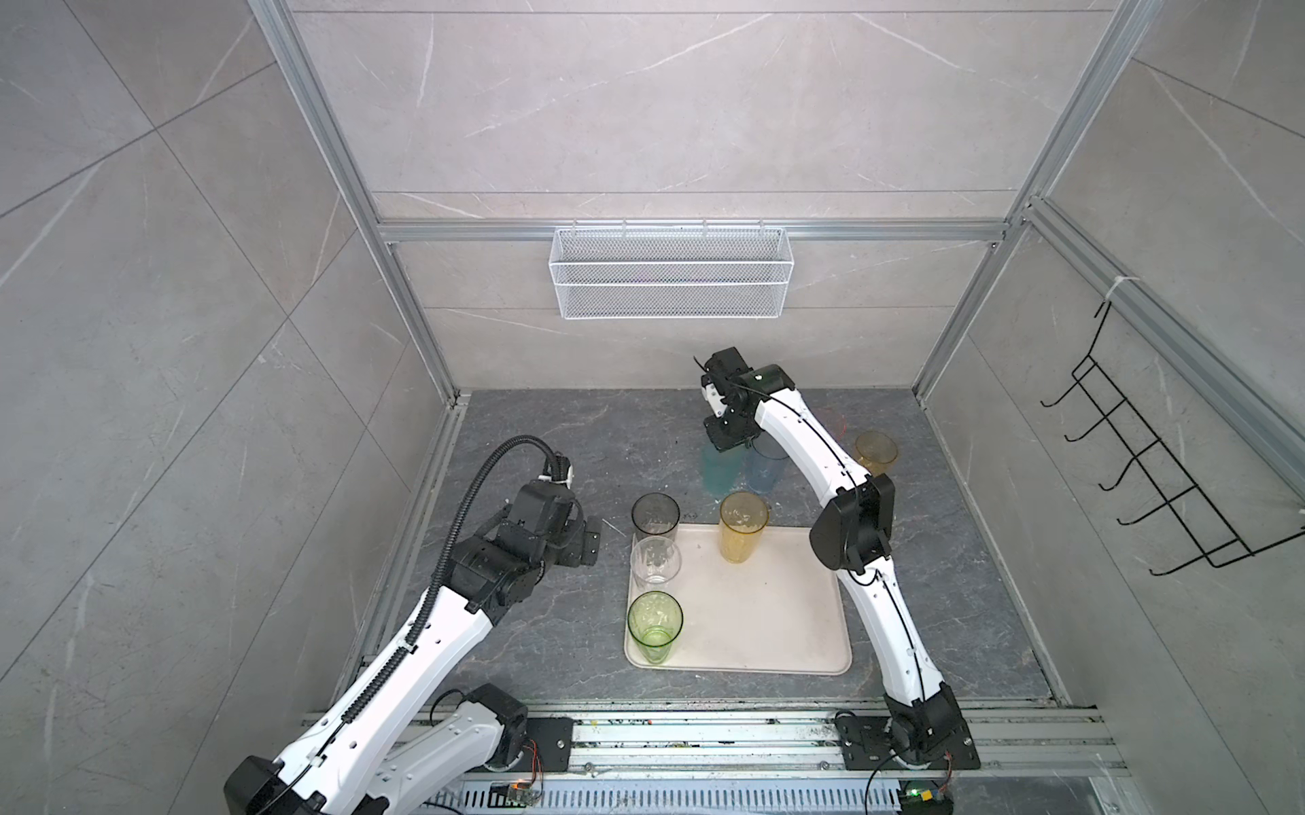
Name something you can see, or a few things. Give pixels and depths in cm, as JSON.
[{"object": "clear tumbler glass", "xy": [656, 559], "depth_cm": 87.0}, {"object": "dark grey tumbler glass", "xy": [653, 515], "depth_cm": 85.8}, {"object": "tall green tumbler glass", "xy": [655, 625], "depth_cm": 84.6}, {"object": "black wire hook rack", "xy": [1190, 504], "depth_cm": 65.0}, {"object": "white wire mesh basket", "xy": [658, 283], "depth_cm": 95.8}]
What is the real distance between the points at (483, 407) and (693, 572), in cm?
65.6
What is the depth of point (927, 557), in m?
0.96
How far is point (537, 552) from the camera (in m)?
0.57
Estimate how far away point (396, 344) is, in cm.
106.1
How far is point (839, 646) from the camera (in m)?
0.84
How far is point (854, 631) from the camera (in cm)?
86.2
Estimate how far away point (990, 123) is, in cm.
82.4
